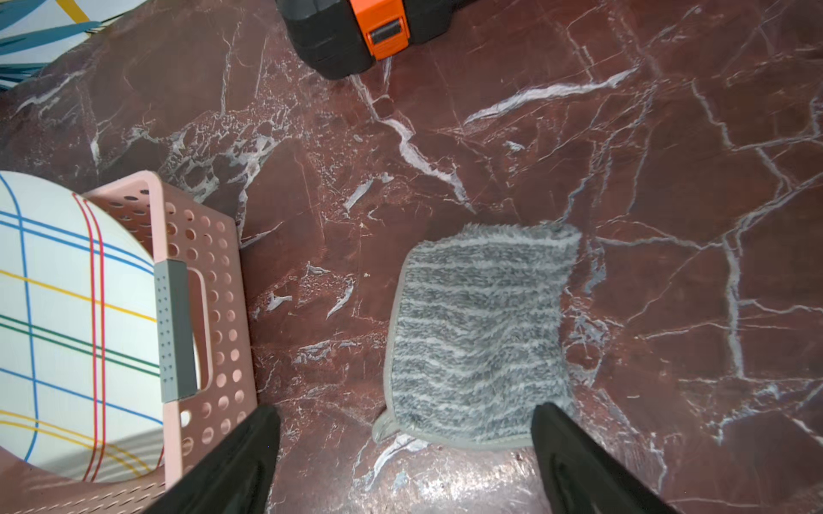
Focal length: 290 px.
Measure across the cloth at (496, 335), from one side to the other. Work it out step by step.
Real size ≈ 11.3 cm
Opposite edges: (388, 332), (559, 338)
Size in the image = √((559 − 388)² + (338 − 332)²) = 171 px
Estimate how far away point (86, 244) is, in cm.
21.5
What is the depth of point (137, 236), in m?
0.226
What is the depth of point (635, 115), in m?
0.215
